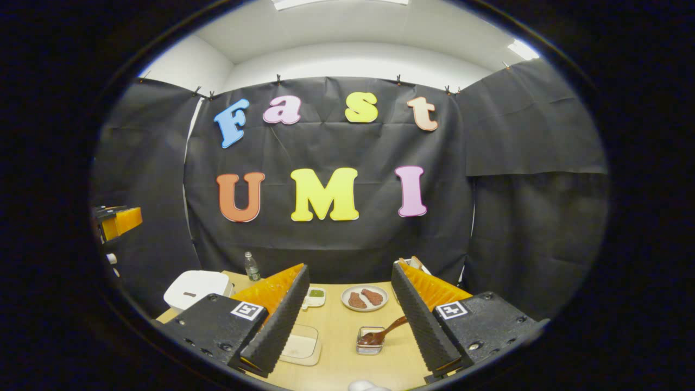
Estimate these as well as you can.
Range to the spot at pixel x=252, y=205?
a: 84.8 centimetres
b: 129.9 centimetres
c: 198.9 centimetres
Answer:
a: 84.8 centimetres
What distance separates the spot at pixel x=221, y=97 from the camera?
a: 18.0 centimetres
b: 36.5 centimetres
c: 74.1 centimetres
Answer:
c: 74.1 centimetres
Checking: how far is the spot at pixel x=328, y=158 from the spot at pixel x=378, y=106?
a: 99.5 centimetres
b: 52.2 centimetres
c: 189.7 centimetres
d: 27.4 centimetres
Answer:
b: 52.2 centimetres
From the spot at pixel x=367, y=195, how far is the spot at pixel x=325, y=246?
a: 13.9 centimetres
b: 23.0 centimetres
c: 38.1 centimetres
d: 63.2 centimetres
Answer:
c: 38.1 centimetres
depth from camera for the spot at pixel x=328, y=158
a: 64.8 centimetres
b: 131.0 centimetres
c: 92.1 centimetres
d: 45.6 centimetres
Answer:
c: 92.1 centimetres
